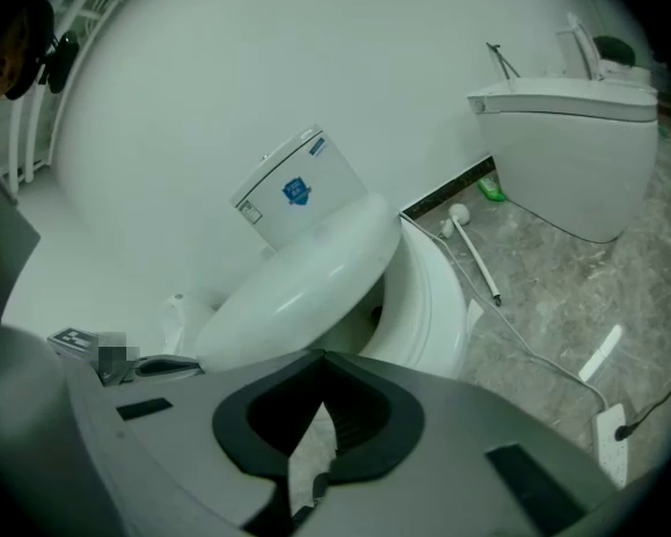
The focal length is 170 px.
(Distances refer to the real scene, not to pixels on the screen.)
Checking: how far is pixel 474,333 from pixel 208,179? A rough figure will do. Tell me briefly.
Approximately 128 cm.
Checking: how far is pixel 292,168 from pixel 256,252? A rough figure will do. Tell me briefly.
Approximately 69 cm.
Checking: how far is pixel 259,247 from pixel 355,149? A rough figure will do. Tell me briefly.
Approximately 74 cm.
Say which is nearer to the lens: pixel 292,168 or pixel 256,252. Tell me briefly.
Pixel 292,168, by the look of it.
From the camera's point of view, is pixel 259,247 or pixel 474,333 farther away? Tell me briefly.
Looks like pixel 259,247.
